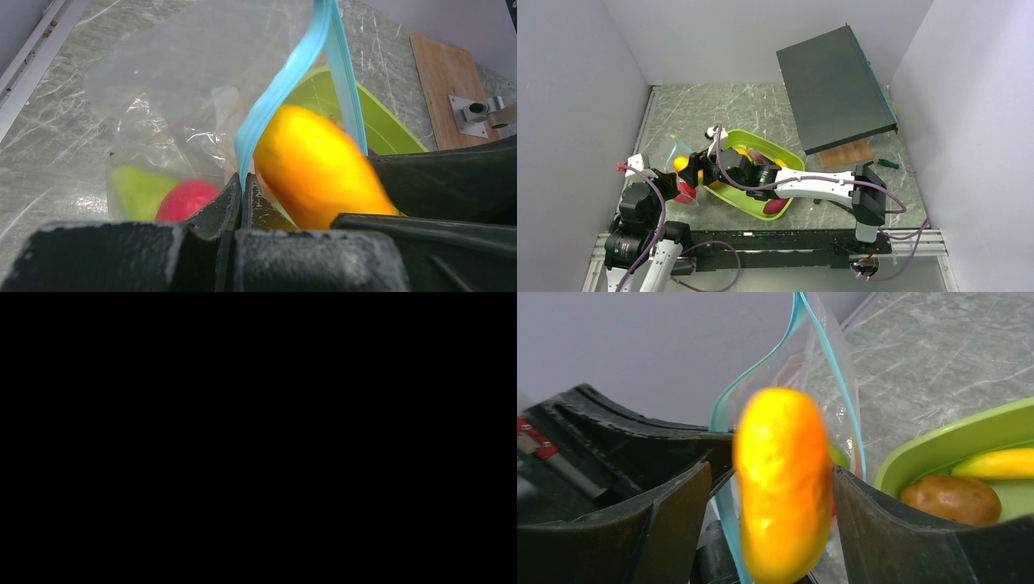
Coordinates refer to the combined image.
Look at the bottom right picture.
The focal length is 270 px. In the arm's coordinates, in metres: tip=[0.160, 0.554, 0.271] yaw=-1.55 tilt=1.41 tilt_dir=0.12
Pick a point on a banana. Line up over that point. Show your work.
Banana: at (998, 463)
Where the gripper would land: (886, 533)
Gap right in the picture ≈ 0.132 m
Gap up in the picture ≈ 0.052 m
Picture right, in the arm's axes = (cos(yaw), sin(yaw)) = (cos(-1.55), sin(-1.55)) = (0.021, -1.000)
Picture up, in the arm's axes = (-sin(yaw), cos(yaw)) = (1.000, 0.021)
Move = gap right * picture right + gap up * picture up = 0.132 * (0.021, -1.000) + 0.052 * (1.000, 0.021) = (0.055, -0.131) m
Goal = tip + move = (0.160, 0.554) + (0.055, -0.131) = (0.215, 0.423) m
Length of the move = sqrt(0.055^2 + (-0.131)^2) = 0.142 m
Lined up to begin with (within 0.02 m)? 0.142 >= 0.02, so no
